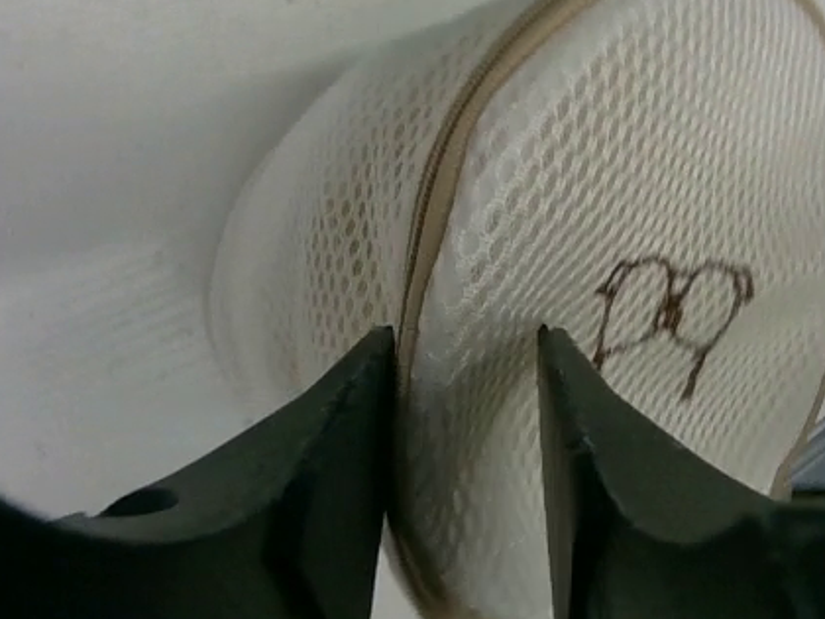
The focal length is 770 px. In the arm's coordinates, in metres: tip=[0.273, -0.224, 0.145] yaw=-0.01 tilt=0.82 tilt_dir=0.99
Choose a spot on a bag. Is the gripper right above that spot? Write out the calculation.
Bag: pixel (666, 177)
Going straight down, the gripper lands at: (479, 329)
Error right in the picture: about 0.043 m
Error up in the picture: about 0.026 m
Picture right, in the arm's axes = (cos(yaw), sin(yaw)) = (cos(-0.01), sin(-0.01)) = (1.000, -0.010)
Picture up, in the arm's axes = (-sin(yaw), cos(yaw)) = (0.010, 1.000)
Move = error right * picture right + error up * picture up = 0.043 * (1.000, -0.010) + 0.026 * (0.010, 1.000) = (0.043, 0.026) m
Target = tip + move = (0.273, -0.224) + (0.043, 0.026) = (0.316, -0.198) m
Distance to move = sqrt(0.043^2 + 0.026^2) = 0.050 m
Lined up (within 0.02 m)? 0.050 >= 0.02, so no
